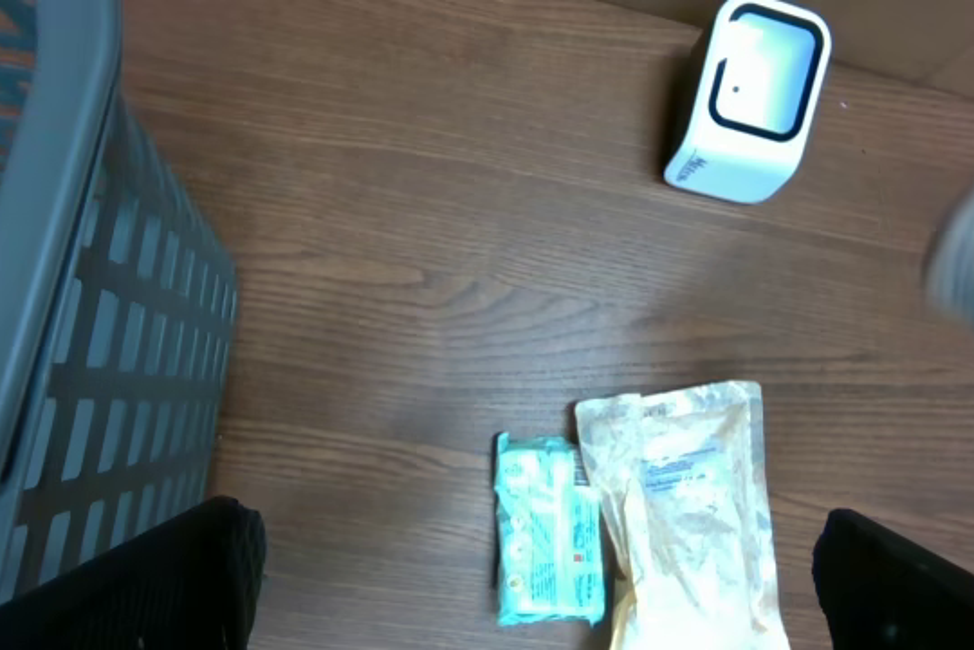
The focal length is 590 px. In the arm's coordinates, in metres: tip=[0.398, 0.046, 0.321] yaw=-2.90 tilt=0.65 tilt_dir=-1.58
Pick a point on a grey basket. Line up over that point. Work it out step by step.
Grey basket: at (96, 271)
Where the gripper would land: (445, 449)
Offset right in the image ≈ -0.120 m
Offset up in the image ≈ 0.064 m
Image right, in the arm's axes = (cos(yaw), sin(yaw)) = (cos(-2.90), sin(-2.90)) = (-0.971, -0.239)
Image up, in the arm's axes = (-sin(yaw), cos(yaw)) = (0.239, -0.971)
Move = offset right × image right + offset up × image up = -0.120 × (-0.971, -0.239) + 0.064 × (0.239, -0.971) = (0.132, -0.033) m
New position = tip + move = (0.398, 0.046) + (0.132, -0.033) = (0.530, 0.013) m
Distance to move = √(0.132² + (-0.033)²) = 0.136 m
Lined up before moving (within 0.02 m)? 0.136 ≥ 0.02, so no
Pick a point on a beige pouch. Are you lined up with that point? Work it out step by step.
Beige pouch: at (673, 443)
Where the gripper would land: (445, 449)
Offset right in the image ≈ 0.162 m
Offset up in the image ≈ 0.005 m
Image right, in the arm's axes = (cos(yaw), sin(yaw)) = (cos(-2.90), sin(-2.90)) = (-0.971, -0.239)
Image up, in the arm's axes = (-sin(yaw), cos(yaw)) = (0.239, -0.971)
Move = offset right × image right + offset up × image up = 0.162 × (-0.971, -0.239) + 0.005 × (0.239, -0.971) = (-0.156, -0.044) m
New position = tip + move = (0.398, 0.046) + (-0.156, -0.044) = (0.242, 0.002) m
Distance to move = √((-0.156)² + (-0.044)²) = 0.162 m
Lined up (within 0.02 m)? 0.162 ≥ 0.02, so no
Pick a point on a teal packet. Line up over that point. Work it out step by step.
Teal packet: at (545, 497)
Where the gripper would land: (445, 449)
Offset right in the image ≈ 0.068 m
Offset up in the image ≈ -0.031 m
Image right, in the arm's axes = (cos(yaw), sin(yaw)) = (cos(-2.90), sin(-2.90)) = (-0.971, -0.239)
Image up, in the arm's axes = (-sin(yaw), cos(yaw)) = (0.239, -0.971)
Move = offset right × image right + offset up × image up = 0.068 × (-0.971, -0.239) + (-0.031) × (0.239, -0.971) = (-0.073, 0.014) m
New position = tip + move = (0.398, 0.046) + (-0.073, 0.014) = (0.325, 0.060) m
Distance to move = √((-0.073)² + 0.014²) = 0.074 m
Lined up before moving (within 0.02 m)? 0.074 ≥ 0.02, so no
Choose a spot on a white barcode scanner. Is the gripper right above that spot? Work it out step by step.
White barcode scanner: at (762, 51)
Where the gripper would land: (445, 449)
Offset right in the image ≈ 0.209 m
Offset up in the image ≈ 0.279 m
Image right, in the arm's axes = (cos(yaw), sin(yaw)) = (cos(-2.90), sin(-2.90)) = (-0.971, -0.239)
Image up, in the arm's axes = (-sin(yaw), cos(yaw)) = (0.239, -0.971)
Move = offset right × image right + offset up × image up = 0.209 × (-0.971, -0.239) + 0.279 × (0.239, -0.971) = (-0.136, -0.321) m
New position = tip + move = (0.398, 0.046) + (-0.136, -0.321) = (0.262, -0.275) m
Distance to move = √((-0.136)² + (-0.321)²) = 0.349 m
Lined up (within 0.02 m)? 0.349 ≥ 0.02, so no
